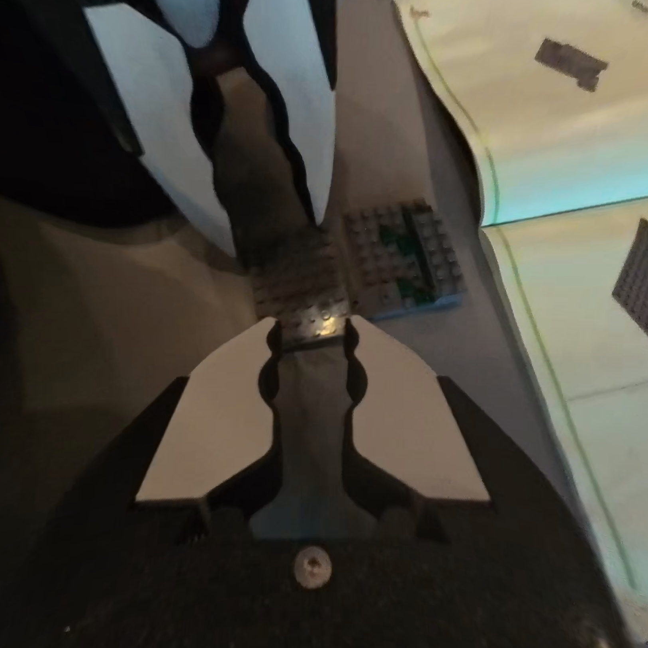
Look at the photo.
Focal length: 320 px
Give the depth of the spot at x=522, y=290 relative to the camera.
Roughly 177 millimetres
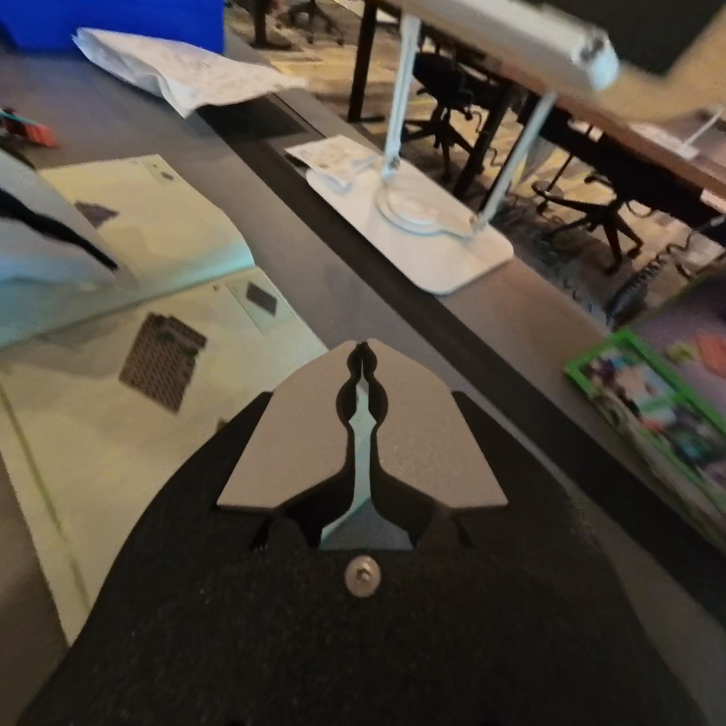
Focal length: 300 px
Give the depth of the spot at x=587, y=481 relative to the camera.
Roughly 219 millimetres
